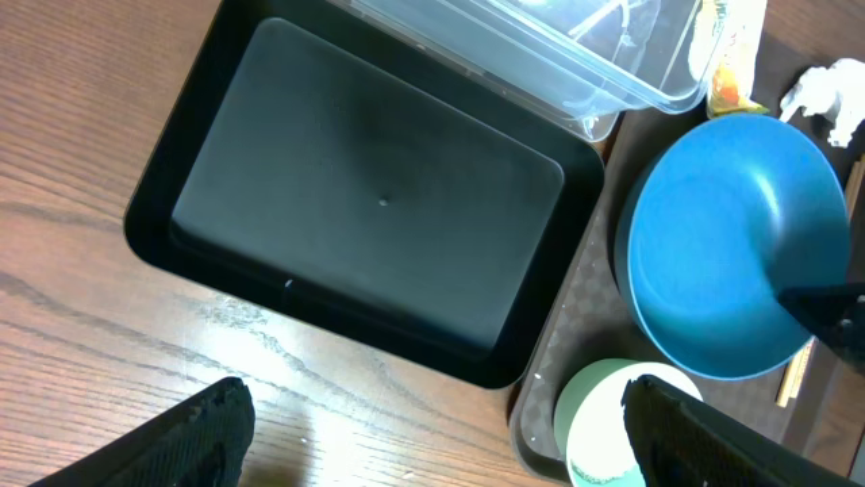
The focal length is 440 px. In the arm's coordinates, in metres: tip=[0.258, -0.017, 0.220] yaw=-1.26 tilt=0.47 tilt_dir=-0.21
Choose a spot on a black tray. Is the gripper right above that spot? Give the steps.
Black tray: pixel (361, 195)
Spot straight below the gripper: (357, 274)
Error right in the image ~ 0.003 m
Error up in the image ~ 0.057 m
Image right, in the arm's axes = (cos(yaw), sin(yaw)) = (cos(-1.26), sin(-1.26)) = (0.306, -0.952)
Image up, in the arm's axes = (-sin(yaw), cos(yaw)) = (0.952, 0.306)
Move = error right * image right + error up * image up = 0.003 * (0.306, -0.952) + 0.057 * (0.952, 0.306) = (0.055, 0.015) m
New position = tip + move = (0.258, -0.017) + (0.055, 0.015) = (0.313, -0.002) m
Length of the move = sqrt(0.055**2 + 0.015**2) = 0.057 m
Lined up (within 0.02 m)? 0.057 >= 0.02, so no
